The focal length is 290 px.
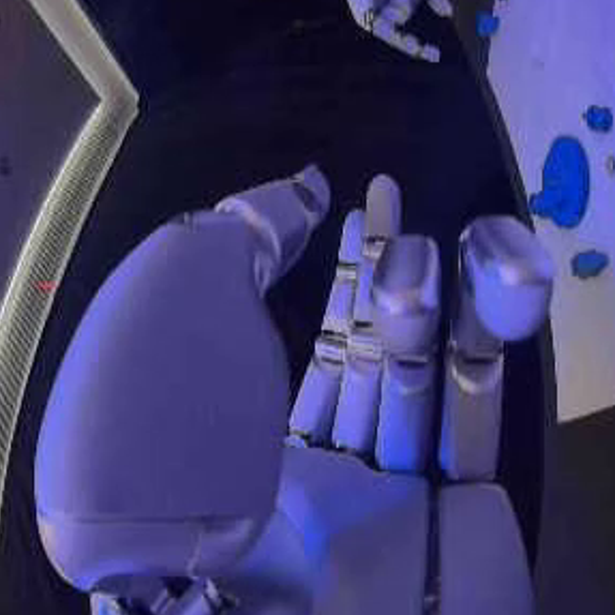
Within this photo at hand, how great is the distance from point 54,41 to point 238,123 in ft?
3.49

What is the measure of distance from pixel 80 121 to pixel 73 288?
0.68 m

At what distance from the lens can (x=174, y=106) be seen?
1.11m

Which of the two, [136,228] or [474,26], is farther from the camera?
[136,228]

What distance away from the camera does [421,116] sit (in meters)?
0.73

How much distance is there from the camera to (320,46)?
932mm

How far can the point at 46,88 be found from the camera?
2.742 ft

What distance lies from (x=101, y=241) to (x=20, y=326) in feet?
1.67

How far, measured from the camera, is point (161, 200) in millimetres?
948

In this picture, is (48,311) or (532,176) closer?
(532,176)

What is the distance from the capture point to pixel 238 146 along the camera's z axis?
89.9 centimetres

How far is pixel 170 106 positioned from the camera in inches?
44.17

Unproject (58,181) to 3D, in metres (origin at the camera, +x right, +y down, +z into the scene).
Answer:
(-1.121, -0.446, 0.968)

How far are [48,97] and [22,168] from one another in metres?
0.30

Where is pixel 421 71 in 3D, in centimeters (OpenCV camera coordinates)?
(37.6, -58.6, 77.6)

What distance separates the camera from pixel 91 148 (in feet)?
3.54

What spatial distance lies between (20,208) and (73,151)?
0.35 m

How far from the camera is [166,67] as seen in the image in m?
1.15

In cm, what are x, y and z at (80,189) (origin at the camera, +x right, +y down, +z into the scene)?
(-106.6, -43.4, 106.8)

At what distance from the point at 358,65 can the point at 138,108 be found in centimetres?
116.3
